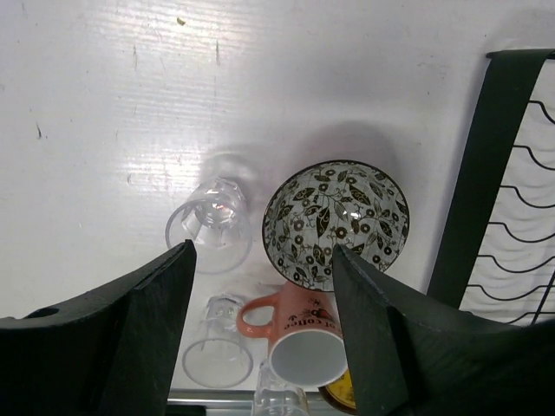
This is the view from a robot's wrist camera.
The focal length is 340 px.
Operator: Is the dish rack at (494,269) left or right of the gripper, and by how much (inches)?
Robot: right 8.8 in
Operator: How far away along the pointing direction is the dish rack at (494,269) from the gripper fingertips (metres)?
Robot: 0.090 m
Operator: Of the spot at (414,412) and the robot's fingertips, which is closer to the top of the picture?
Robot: the robot's fingertips
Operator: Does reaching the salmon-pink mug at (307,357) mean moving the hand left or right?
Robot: right
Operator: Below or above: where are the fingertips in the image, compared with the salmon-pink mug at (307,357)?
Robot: above
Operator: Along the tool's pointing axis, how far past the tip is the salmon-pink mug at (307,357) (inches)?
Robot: 0.3 in
